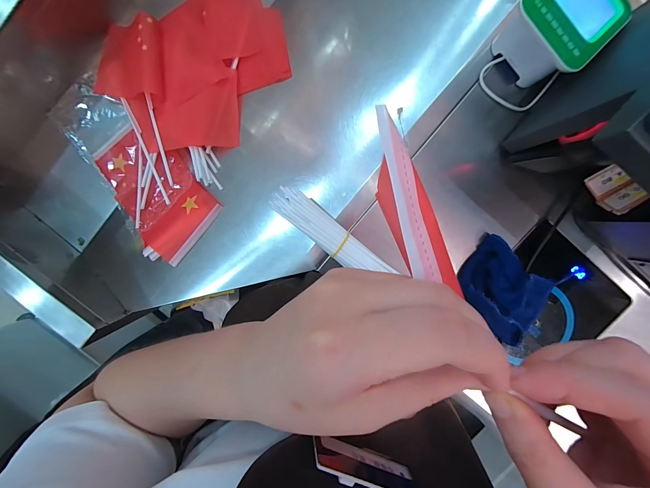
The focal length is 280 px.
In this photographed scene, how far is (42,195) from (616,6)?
95.1 cm

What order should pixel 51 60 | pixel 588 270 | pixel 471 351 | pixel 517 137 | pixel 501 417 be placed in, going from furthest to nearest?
pixel 51 60
pixel 588 270
pixel 517 137
pixel 501 417
pixel 471 351

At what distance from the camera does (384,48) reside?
448 millimetres

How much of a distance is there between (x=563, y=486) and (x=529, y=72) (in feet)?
1.576

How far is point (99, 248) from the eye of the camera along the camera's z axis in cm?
53.9

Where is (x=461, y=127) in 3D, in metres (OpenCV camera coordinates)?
(0.205, -0.175, 0.416)

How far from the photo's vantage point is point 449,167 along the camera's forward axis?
1.388 feet

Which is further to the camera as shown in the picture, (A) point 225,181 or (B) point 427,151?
(A) point 225,181

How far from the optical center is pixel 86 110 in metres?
0.524

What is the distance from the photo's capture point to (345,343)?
88 mm

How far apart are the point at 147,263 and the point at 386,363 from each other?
52.6 centimetres

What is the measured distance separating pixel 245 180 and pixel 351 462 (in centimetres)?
42.3

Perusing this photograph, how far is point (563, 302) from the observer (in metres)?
0.436

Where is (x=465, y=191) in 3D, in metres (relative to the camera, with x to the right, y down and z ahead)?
(0.217, -0.081, 0.426)

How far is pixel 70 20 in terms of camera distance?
48.2 cm

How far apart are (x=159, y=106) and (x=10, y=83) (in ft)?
0.796

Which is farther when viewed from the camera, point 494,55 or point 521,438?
point 494,55

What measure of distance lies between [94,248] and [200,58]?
0.409 metres

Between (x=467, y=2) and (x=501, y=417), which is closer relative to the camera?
(x=501, y=417)

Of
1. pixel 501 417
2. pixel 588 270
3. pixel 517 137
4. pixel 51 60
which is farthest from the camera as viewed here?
pixel 51 60

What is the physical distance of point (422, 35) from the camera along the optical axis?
1.428 ft

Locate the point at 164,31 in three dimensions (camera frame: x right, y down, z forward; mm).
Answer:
(-266, -352, 458)

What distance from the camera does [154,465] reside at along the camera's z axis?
0.175 meters
